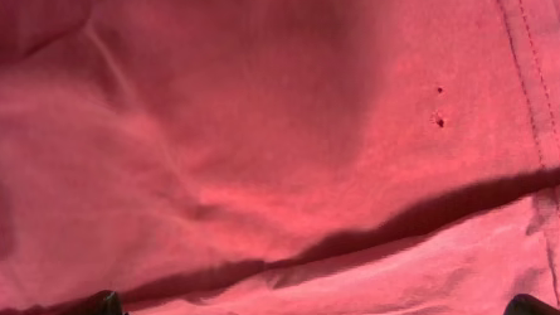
[INFO] measured depth of pixel (x=496, y=105): 138 millimetres.
[INFO] pixel (x=525, y=163) distance from pixel (x=471, y=129): 23 millimetres.
[INFO] depth order pixel (x=525, y=163) vs pixel (x=497, y=313) - farther: Pixel (x=497, y=313).
[INFO] sensor-to-pixel (x=13, y=129) distance: 235 millimetres.
[INFO] 3D distance between pixel (x=470, y=4) and pixel (x=553, y=228): 86 millimetres.
[INFO] estimated depth of pixel (x=470, y=4): 130 millimetres.
[INFO] camera depth of pixel (x=553, y=228): 140 millimetres.
[INFO] pixel (x=471, y=129) camera range: 144 millimetres.
